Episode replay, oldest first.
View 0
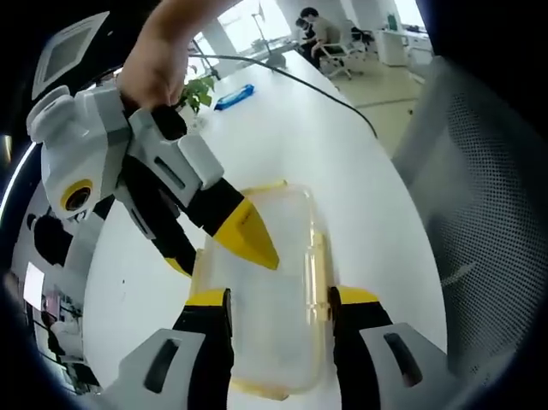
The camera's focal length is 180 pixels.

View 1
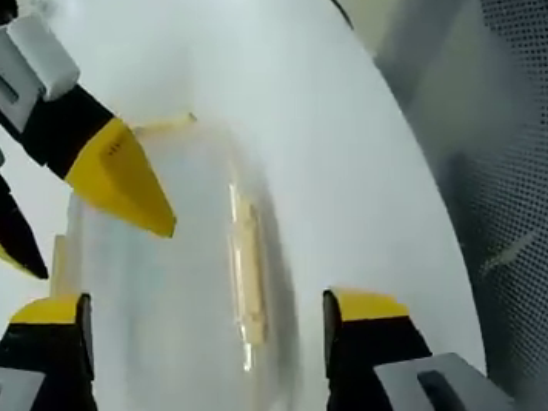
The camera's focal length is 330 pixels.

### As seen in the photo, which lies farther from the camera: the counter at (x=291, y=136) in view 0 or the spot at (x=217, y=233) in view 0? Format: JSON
{"estimate": "counter at (x=291, y=136) in view 0"}

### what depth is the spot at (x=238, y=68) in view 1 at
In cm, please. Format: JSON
{"estimate_cm": 28}

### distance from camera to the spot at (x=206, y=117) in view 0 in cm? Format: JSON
{"estimate_cm": 68}

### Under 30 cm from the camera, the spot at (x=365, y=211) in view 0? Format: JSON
{"estimate": true}

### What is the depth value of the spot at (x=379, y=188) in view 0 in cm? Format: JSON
{"estimate_cm": 21}

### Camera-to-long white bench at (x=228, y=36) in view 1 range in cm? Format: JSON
{"estimate_cm": 30}

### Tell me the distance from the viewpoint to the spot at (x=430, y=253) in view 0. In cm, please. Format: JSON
{"estimate_cm": 14}

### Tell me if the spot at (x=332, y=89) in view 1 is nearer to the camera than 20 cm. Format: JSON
{"estimate": false}

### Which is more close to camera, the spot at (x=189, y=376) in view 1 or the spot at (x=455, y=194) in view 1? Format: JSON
{"estimate": "spot at (x=189, y=376) in view 1"}

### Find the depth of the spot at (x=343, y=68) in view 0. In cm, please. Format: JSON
{"estimate_cm": 219}

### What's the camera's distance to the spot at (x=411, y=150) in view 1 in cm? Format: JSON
{"estimate_cm": 22}

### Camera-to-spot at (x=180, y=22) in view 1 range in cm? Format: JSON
{"estimate_cm": 33}

